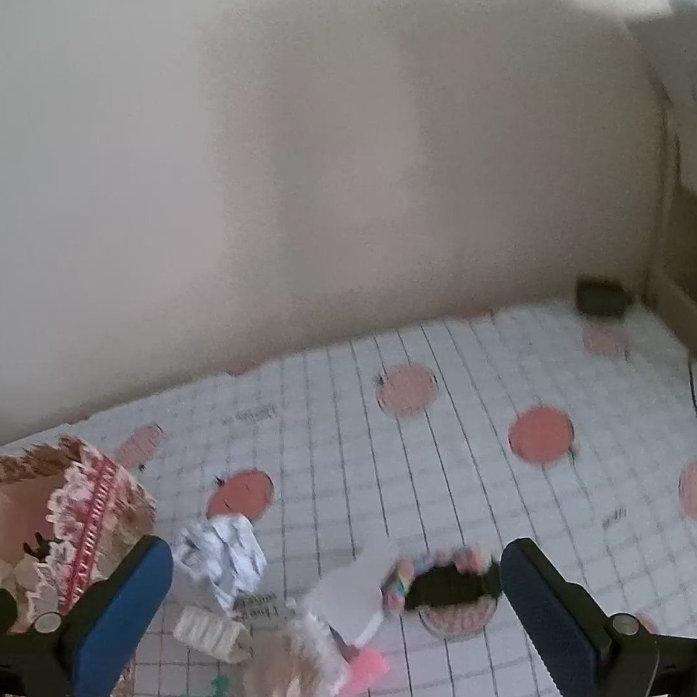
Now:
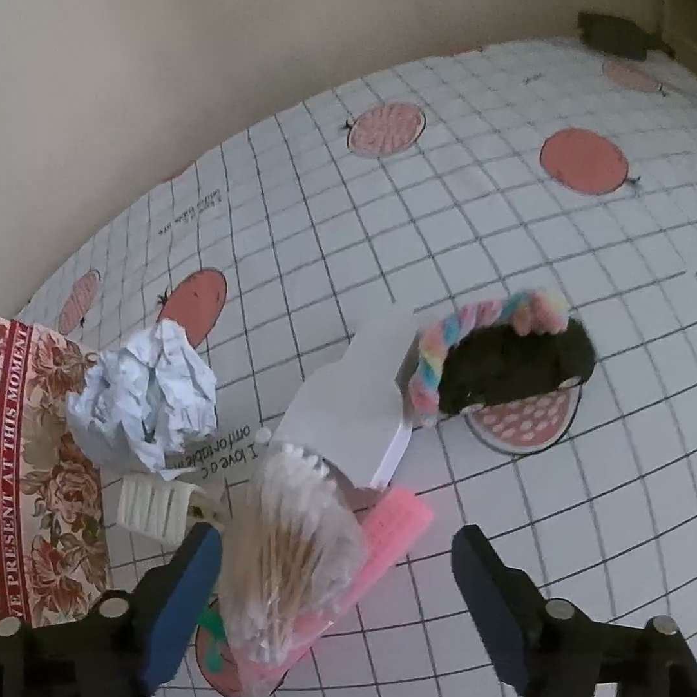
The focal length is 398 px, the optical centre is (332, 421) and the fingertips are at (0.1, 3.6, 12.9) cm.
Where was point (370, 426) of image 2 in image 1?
[359, 610]
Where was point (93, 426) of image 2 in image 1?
[183, 570]
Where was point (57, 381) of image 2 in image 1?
[127, 516]
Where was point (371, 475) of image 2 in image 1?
[355, 638]
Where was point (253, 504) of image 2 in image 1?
[282, 643]
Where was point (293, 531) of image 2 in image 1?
[310, 661]
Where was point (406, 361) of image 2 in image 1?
[388, 576]
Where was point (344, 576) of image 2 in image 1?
[335, 690]
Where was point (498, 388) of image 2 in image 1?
[441, 599]
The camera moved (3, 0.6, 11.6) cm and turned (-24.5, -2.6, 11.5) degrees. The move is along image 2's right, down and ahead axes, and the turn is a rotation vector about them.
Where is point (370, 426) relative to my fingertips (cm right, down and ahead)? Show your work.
Match in image 1: (359, 610)
Lens distortion: too large to triangulate
Estimated depth ≈ 16.8 cm
Right of the camera = (x - centre x) × depth / focal length = (370 - 332) × 16.8 / 398 = 1.6 cm
Down from the camera = (y - centre y) × depth / focal length = (426 - 421) × 16.8 / 398 = 0.2 cm
From the fingertips = (right, down, depth) - fingertips = (1.6, 0.2, 16.8) - (0.1, 3.6, 12.9) = (1.5, -3.4, 3.9) cm
Between the fingers? no
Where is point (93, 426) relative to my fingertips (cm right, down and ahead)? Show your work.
Match in image 1: (183, 570)
Lens distortion: too large to triangulate
Estimated depth ≈ 15.5 cm
Right of the camera ≈ -10.7 cm
Down from the camera ≈ 0.2 cm
From the fingertips = (right, down, depth) - fingertips = (-10.7, 0.2, 15.5) - (0.1, 3.6, 12.9) = (-10.8, -3.4, 2.6) cm
Between the fingers? no
